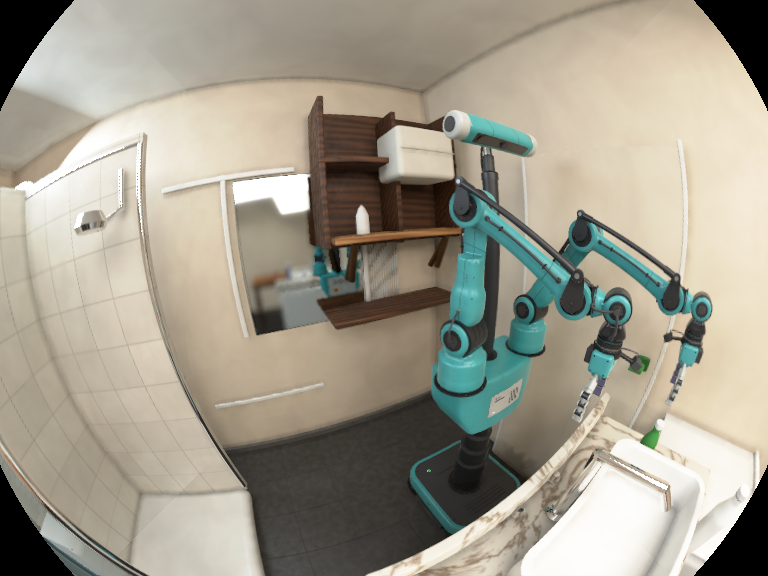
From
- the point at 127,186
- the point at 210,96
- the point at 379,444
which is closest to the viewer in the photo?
the point at 127,186

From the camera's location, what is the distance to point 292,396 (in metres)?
1.638

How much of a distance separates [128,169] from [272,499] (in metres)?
1.956

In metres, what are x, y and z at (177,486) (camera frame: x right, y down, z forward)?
(-1.312, 1.261, 0.872)

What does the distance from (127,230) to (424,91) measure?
2057 mm

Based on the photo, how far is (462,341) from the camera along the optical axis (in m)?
0.646

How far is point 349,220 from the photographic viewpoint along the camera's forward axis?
1.519 metres

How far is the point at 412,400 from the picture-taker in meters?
2.082

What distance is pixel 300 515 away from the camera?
104.0cm

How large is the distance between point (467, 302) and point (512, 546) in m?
0.648

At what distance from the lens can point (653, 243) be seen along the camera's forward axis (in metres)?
0.514

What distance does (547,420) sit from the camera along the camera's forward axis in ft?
3.378

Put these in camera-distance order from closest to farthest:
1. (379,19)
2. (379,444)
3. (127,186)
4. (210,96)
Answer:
(127,186)
(379,19)
(210,96)
(379,444)

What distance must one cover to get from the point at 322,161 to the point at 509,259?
1106 millimetres

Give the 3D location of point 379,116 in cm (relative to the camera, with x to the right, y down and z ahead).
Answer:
(-3.1, -117.8, 147.8)

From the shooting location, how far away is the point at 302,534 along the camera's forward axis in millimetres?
909

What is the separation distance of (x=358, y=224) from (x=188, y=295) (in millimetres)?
1111

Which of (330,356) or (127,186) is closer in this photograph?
(127,186)

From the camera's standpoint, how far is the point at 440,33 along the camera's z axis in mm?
817

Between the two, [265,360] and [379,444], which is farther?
[379,444]

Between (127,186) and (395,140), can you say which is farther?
(395,140)

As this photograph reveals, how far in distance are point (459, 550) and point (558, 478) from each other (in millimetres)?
337

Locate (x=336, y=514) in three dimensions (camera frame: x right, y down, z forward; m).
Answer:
(-0.282, 1.344, 1.072)
